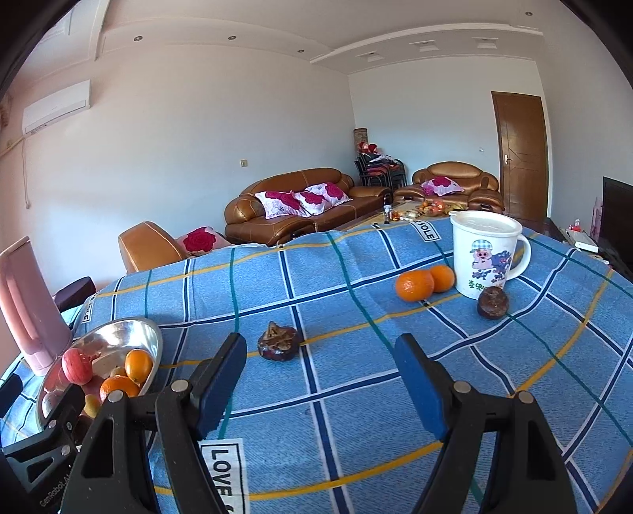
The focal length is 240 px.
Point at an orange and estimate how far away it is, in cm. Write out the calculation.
Pixel: (414, 286)
Opposite edges: (412, 270), (416, 301)
Span in the image = √((416 − 412)² + (301 − 270)²) = 31 px
Actual span ≈ 3.7 cm
Distance = focal length × actual span ÷ span in the image = 240 × 3.7 ÷ 31 = 28.6 cm
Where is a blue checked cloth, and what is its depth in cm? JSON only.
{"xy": [328, 425], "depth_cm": 15.9}
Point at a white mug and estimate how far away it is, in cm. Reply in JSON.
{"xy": [484, 238], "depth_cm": 22.5}
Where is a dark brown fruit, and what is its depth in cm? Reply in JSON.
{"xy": [493, 304], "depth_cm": 22.2}
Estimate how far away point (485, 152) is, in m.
2.821
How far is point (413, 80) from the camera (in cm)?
296.8
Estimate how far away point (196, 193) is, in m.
2.279
